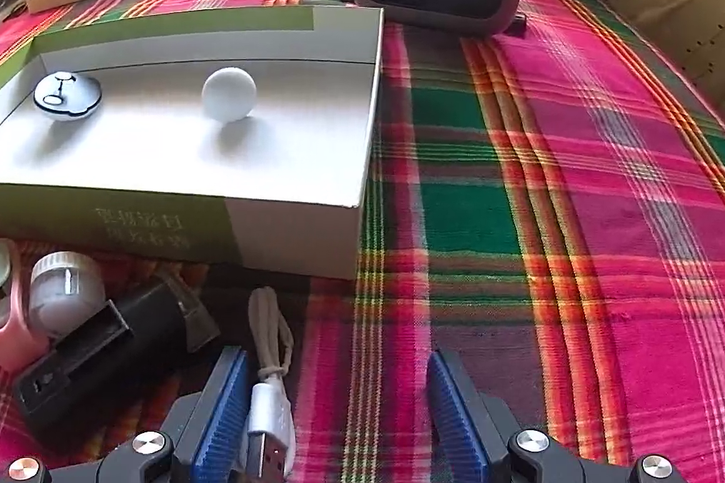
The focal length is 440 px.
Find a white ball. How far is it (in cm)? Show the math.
Position in the image: (228, 93)
Opposite edges: (201, 104), (256, 85)
Span in the image = √((256 − 201)² + (104 − 85)²) = 58 px
True span ≈ 2.6 cm
Distance from the camera = focal length × true span / span in the image = 440 × 2.6 / 58 = 19.7 cm
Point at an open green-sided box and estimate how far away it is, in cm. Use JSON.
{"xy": [296, 232], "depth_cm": 12.8}
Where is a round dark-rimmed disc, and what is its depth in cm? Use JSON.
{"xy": [68, 95], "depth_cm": 20.0}
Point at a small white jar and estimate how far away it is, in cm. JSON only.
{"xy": [66, 293], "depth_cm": 11.5}
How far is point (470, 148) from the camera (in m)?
0.189
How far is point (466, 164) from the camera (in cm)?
18.2
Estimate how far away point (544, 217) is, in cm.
16.3
